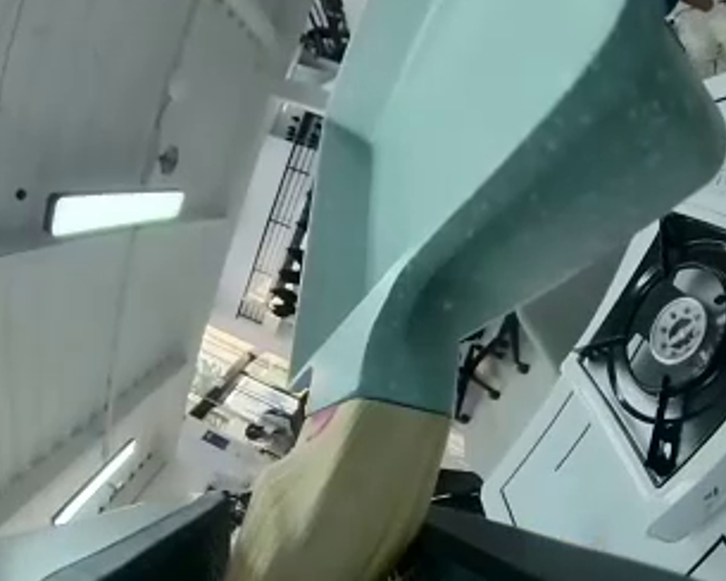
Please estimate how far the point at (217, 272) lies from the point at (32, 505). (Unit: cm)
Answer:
297
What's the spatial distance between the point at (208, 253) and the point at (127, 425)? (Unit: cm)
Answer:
210
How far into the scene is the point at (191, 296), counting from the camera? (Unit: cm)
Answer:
390
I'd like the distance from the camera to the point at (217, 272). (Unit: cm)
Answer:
389
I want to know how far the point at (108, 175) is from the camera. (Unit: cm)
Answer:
192
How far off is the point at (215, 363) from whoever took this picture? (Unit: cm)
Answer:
454
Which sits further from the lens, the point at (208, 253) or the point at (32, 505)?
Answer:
point at (208, 253)
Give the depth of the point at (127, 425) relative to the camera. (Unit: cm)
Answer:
302
